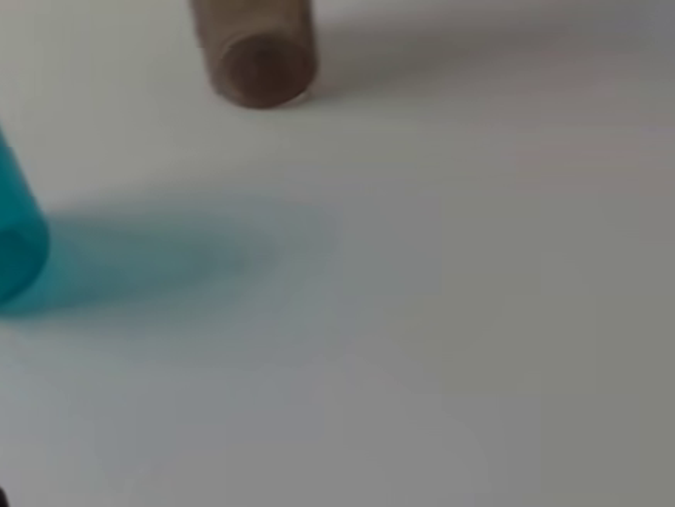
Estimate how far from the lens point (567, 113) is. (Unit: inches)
19.7 in

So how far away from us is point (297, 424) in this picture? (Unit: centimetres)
40.2 cm

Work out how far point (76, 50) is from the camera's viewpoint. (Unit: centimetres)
54.3 cm

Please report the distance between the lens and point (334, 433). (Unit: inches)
15.7 in

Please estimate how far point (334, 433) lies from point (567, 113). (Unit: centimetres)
21.9 cm

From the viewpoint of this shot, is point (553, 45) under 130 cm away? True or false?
true

